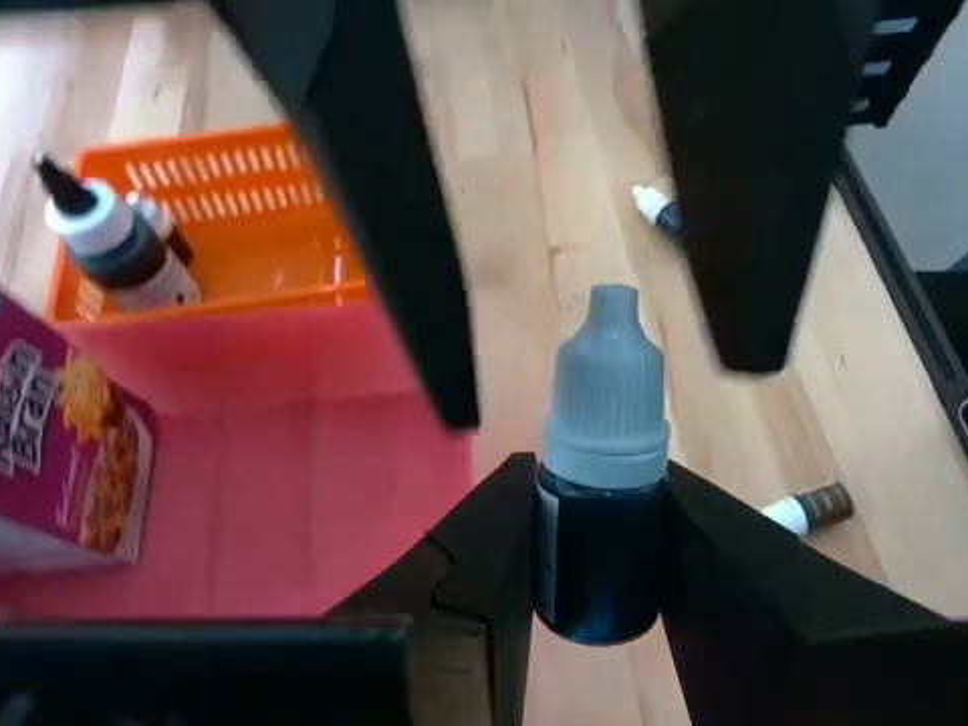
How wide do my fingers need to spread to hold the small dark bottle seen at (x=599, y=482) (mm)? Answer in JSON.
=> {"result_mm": 17}
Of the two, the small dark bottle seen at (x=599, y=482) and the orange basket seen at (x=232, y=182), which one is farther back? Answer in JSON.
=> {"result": "orange basket"}
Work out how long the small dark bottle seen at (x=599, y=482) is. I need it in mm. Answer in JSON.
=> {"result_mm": 48}
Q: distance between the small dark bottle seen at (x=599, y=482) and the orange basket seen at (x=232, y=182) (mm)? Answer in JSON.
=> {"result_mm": 347}
